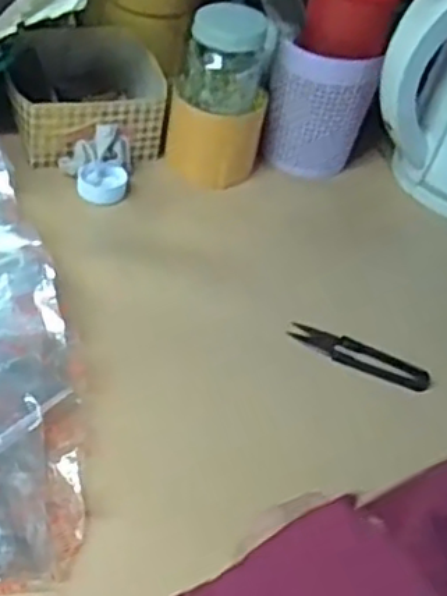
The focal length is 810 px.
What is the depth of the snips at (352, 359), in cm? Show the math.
Edge pixels: (288, 330), (430, 387)
True size ≈ 11.0 cm
Size in pixels = √((430 - 288)² + (387 - 330)²) = 153 px
Depth = focal length × true size / size in pixels = 810 × 11.0 / 153 = 58.2 cm
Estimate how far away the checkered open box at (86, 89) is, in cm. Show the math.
Edge pixels: (6, 91), (168, 91)
True size ≈ 15.0 cm
Size in pixels = 168 - 6 = 162 px
Depth = focal length × true size / size in pixels = 810 × 15.0 / 162 = 75.0 cm
